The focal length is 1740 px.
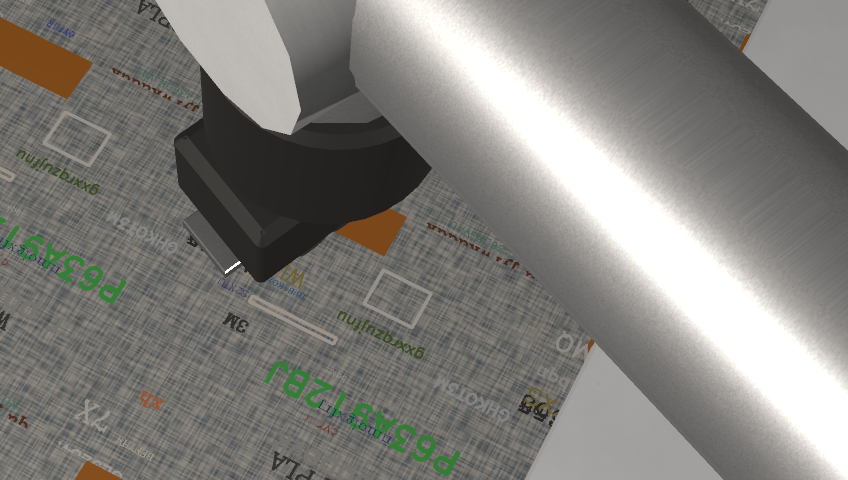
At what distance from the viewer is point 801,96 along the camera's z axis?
3.165 feet

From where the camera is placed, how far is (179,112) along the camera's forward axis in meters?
1.636

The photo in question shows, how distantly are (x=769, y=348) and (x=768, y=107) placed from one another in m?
0.049

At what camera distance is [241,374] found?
5.029 ft

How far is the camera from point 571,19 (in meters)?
0.331

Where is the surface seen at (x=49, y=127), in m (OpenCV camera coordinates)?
(-0.350, -0.105, 1.622)

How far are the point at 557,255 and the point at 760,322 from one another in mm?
44

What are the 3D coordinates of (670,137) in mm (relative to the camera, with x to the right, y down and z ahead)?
(45, -19, 319)

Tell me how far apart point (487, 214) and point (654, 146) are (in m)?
0.042

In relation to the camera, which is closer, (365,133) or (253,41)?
(253,41)

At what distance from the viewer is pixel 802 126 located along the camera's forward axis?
1.069ft

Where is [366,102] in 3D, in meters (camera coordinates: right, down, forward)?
(-0.014, -0.034, 0.431)

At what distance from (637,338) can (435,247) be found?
1.271 meters

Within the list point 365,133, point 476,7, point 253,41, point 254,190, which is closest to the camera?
point 476,7

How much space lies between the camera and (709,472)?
0.872 m

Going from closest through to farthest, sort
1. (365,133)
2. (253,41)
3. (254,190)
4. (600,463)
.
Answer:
1. (253,41)
2. (365,133)
3. (254,190)
4. (600,463)

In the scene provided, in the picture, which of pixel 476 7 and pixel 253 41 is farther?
pixel 253 41

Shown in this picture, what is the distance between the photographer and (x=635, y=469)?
2.856 ft

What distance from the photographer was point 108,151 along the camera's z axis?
1.615 m

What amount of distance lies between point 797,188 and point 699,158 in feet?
0.060

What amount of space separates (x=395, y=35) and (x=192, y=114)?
1.310m

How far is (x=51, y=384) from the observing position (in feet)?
4.984
